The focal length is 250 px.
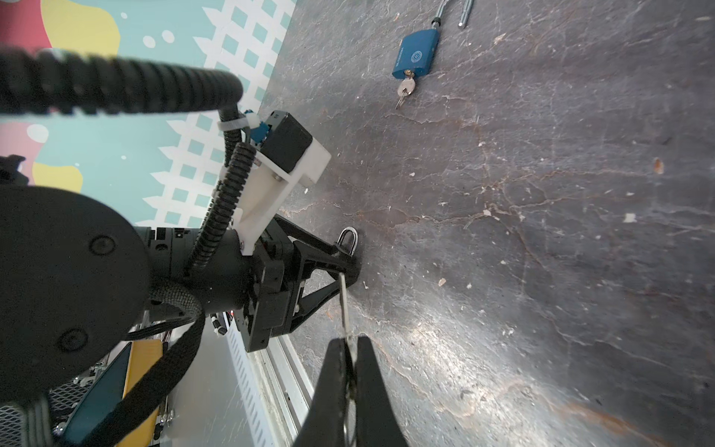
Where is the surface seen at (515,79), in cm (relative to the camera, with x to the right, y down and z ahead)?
(11.4, -8.8, 17.4)

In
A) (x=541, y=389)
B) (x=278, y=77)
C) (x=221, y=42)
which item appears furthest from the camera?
(x=221, y=42)

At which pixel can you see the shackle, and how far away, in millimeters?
(346, 239), 265 millimeters

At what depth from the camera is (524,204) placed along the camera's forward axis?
0.154 m

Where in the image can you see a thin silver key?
(345,306)

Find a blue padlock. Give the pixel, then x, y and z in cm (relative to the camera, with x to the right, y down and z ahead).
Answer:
(415,54), at (5.9, -13.8, 23.1)

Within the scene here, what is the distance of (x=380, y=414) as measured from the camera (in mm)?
61

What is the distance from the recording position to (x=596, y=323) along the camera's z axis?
4.76 inches

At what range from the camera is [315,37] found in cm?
44.4

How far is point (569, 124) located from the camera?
5.74 inches

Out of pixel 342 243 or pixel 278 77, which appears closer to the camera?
pixel 342 243

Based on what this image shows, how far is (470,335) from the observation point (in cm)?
16.0

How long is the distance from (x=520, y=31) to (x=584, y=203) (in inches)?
4.92

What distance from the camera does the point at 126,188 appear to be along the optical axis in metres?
0.567

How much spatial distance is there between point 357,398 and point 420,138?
20.0 centimetres

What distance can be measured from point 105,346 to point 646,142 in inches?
9.46

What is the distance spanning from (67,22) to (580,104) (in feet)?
2.467

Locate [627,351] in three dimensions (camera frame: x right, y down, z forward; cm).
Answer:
(12.4, 5.8, 11.2)

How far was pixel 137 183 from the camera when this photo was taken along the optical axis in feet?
1.889

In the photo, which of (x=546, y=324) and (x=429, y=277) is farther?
(x=429, y=277)
